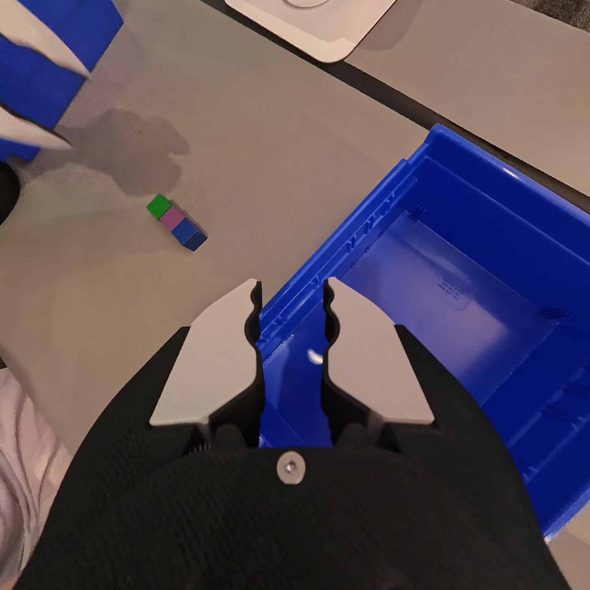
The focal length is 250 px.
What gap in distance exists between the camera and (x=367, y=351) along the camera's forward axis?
0.08 meters

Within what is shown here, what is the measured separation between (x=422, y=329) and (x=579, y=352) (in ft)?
0.37

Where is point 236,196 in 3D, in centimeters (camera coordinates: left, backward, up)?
(7.5, -31.7, 12.6)

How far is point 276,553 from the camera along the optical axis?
1.57 inches

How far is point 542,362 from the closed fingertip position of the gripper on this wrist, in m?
0.24

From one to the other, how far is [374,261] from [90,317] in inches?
14.67

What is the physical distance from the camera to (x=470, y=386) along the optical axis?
0.24 meters

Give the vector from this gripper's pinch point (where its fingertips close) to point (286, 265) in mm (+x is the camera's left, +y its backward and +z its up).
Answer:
(8, -149, 29)

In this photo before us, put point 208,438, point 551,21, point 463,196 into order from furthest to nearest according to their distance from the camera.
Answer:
point 551,21, point 463,196, point 208,438

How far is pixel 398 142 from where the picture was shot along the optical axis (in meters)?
0.29

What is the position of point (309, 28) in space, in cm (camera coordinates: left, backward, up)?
(-2.0, -32.5, 35.0)

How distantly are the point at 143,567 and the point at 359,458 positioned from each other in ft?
0.13

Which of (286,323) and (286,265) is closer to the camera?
(286,323)

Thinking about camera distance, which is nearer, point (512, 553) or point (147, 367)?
point (512, 553)

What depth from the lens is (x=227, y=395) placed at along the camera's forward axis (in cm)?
6.9

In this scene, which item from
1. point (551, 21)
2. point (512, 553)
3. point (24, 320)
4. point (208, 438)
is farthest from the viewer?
point (24, 320)

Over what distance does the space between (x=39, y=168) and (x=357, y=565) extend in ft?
1.90

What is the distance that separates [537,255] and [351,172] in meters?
0.20

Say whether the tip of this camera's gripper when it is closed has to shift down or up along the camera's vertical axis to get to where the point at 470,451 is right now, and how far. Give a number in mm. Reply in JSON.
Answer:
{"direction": "down", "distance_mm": 42}

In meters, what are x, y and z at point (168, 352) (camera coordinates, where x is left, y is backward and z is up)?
(0.042, -0.083, -0.019)

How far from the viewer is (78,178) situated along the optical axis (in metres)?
0.36

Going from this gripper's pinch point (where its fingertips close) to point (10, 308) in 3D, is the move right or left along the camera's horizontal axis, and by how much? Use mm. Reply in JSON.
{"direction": "left", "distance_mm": 408}

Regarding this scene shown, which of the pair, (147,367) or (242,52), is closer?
(147,367)

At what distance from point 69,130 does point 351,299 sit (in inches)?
20.63

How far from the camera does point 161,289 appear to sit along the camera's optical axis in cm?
31.9

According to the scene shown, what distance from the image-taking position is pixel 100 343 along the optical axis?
324 mm

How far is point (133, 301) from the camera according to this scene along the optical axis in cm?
32.3
